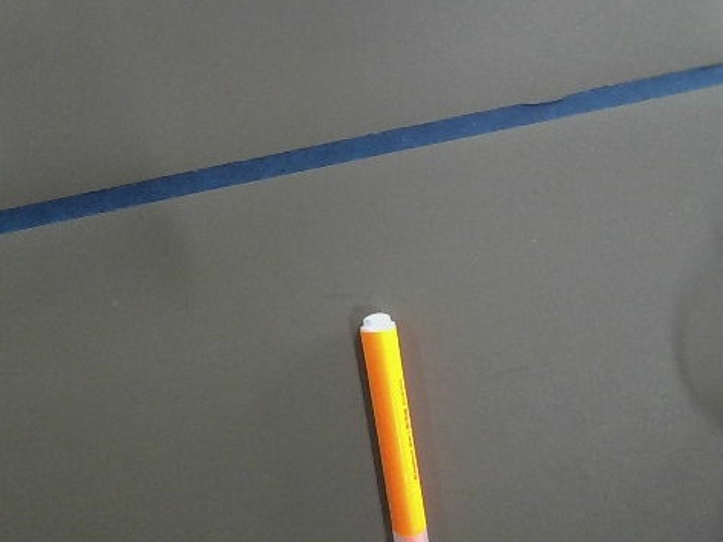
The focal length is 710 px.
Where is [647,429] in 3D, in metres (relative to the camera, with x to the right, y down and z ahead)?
(0.134, 0.074, 0.337)

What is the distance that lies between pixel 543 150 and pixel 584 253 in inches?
2.01

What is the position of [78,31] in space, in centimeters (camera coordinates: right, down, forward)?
(-12.3, -10.4, 30.5)

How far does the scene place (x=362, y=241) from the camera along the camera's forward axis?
32.1cm

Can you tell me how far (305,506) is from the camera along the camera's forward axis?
325mm

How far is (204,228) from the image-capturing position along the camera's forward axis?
31.4 centimetres

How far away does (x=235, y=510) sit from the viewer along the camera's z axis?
1.057 feet

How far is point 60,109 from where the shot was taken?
1.004 ft

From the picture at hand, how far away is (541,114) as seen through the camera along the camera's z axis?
32.4 centimetres

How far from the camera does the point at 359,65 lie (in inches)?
12.44

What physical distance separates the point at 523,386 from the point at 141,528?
183 millimetres

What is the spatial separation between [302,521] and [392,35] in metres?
0.222

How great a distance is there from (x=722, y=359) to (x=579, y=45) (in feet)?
0.530

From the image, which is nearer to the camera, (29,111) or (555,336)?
(29,111)

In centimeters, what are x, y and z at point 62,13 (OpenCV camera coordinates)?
(-13.0, -11.2, 30.4)

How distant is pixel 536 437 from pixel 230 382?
14.3 cm

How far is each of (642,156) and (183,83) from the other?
21.2 centimetres

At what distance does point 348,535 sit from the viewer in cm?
32.7

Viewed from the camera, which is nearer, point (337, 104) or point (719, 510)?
point (337, 104)

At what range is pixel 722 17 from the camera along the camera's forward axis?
12.95 inches
